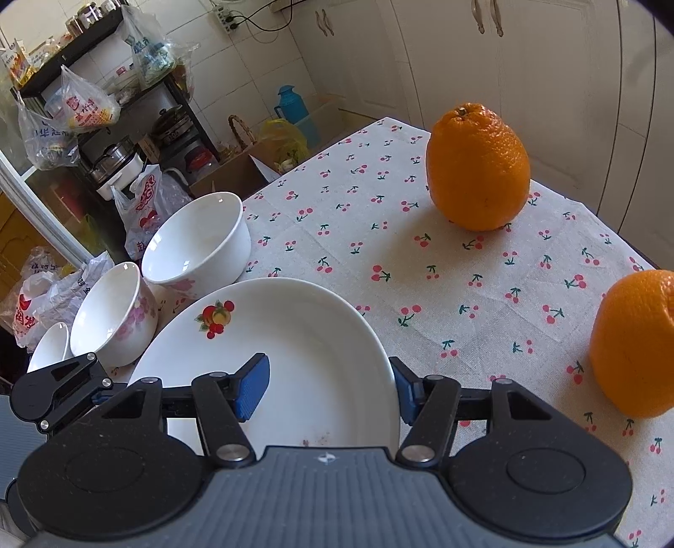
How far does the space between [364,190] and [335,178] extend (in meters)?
0.04

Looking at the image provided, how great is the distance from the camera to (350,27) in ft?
3.09

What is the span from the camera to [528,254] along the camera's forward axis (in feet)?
0.63

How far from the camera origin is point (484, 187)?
175mm

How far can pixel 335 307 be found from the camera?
155mm

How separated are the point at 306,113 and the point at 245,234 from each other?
146.7cm

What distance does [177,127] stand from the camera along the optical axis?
119.7 cm

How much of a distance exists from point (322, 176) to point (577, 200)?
81.9 centimetres

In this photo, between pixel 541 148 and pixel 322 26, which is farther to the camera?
pixel 322 26

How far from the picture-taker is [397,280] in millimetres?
221

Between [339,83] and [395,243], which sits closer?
[395,243]

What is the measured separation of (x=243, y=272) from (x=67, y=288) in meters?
0.84

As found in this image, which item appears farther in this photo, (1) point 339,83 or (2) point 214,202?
(1) point 339,83

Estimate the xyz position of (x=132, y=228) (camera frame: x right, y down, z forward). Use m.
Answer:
(-0.815, -0.256, 1.118)

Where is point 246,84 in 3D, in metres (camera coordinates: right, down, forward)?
(-0.433, -1.100, 1.384)

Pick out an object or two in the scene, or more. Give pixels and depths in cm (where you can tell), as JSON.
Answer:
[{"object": "shelf", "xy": [71, 52]}, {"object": "table", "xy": [421, 261], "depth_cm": 22.2}]

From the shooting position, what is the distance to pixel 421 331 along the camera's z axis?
19.2cm

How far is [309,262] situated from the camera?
259 mm
